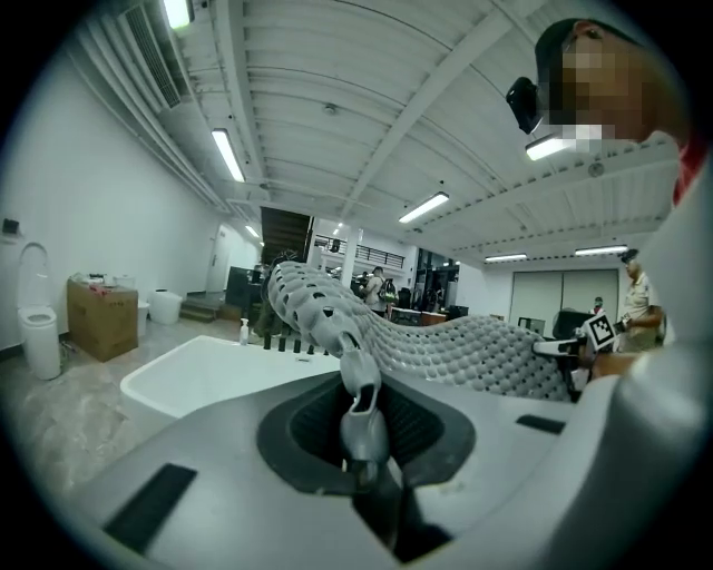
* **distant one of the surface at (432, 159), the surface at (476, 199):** The surface at (476, 199).
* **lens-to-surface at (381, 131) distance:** 1.54 meters.
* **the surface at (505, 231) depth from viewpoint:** 2.92 meters.
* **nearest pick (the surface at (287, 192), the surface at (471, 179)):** The surface at (471, 179).
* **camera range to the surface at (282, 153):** 2.02 meters.
